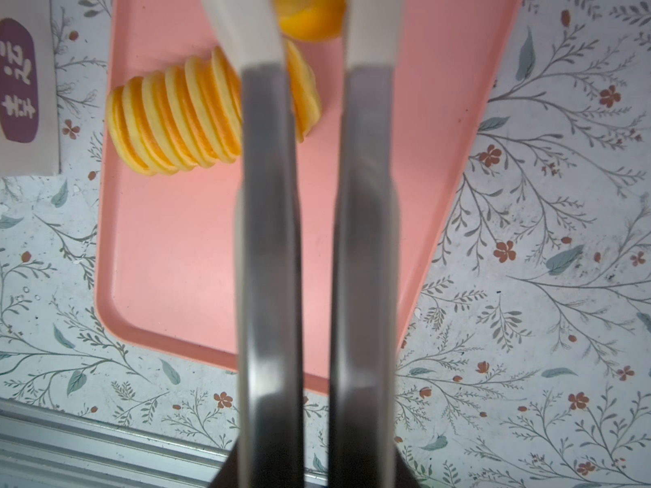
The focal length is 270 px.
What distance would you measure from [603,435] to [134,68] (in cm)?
51.7

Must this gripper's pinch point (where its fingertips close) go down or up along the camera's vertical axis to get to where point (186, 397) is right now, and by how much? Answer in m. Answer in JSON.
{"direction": "down", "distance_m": 0.095}

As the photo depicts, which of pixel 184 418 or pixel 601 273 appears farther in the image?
pixel 184 418

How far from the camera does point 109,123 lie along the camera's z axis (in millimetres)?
174

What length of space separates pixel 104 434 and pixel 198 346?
155mm

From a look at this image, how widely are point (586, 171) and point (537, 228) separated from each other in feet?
0.172

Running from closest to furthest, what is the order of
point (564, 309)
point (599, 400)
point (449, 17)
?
point (449, 17)
point (564, 309)
point (599, 400)

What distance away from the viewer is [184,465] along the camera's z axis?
0.953 ft

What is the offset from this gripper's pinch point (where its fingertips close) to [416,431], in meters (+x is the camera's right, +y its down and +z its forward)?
(0.094, 0.126, 0.183)

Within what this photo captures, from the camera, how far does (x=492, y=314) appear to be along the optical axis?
24.9 centimetres

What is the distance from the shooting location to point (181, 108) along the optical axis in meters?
0.167

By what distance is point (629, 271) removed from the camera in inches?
9.46

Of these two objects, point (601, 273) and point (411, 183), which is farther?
point (601, 273)

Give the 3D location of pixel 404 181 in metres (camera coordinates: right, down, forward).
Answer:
(0.062, -0.046, 0.219)

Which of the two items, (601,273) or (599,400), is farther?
(599,400)

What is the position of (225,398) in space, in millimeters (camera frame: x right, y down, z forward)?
(-100, 144, 271)

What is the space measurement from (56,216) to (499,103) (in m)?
0.374

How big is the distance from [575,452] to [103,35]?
54.4 cm

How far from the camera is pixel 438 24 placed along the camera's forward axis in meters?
0.193

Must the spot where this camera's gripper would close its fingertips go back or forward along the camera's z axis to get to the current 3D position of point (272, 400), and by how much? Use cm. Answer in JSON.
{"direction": "back", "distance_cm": 4.8}

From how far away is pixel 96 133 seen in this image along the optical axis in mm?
212

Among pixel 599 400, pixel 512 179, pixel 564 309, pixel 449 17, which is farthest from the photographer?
pixel 599 400

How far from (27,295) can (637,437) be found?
1.954 feet

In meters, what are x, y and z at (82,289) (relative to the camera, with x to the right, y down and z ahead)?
(-0.225, 0.039, 0.244)

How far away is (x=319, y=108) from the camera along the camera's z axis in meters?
0.186

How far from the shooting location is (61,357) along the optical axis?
0.260 meters

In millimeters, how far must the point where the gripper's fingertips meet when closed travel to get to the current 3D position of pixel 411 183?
171
